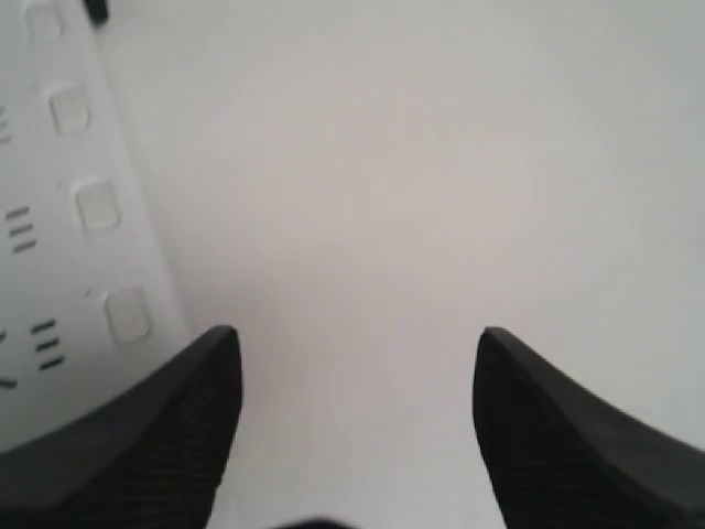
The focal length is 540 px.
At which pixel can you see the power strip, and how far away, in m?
(44, 220), 0.192 m

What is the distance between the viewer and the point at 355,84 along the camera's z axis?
0.26 metres

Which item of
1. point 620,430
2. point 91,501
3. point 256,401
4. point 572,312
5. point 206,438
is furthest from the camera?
point 572,312

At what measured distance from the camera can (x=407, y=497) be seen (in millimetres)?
209

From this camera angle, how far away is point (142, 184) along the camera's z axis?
9.05 inches

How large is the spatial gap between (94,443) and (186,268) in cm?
15.7

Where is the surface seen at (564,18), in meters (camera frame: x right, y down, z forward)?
(0.114, -0.119, 0.294)

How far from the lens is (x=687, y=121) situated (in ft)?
0.94

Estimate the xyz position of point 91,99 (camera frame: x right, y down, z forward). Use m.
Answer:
(-0.099, -0.054, 0.210)

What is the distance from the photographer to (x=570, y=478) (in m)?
0.07

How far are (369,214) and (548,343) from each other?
0.315 ft

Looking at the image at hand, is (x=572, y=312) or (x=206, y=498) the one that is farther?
(x=572, y=312)

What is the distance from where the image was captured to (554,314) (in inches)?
9.52

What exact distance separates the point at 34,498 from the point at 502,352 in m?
0.08

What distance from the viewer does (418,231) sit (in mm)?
243

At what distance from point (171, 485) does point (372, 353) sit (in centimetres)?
14.8

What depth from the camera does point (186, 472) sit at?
87 mm

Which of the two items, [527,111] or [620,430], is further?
[527,111]
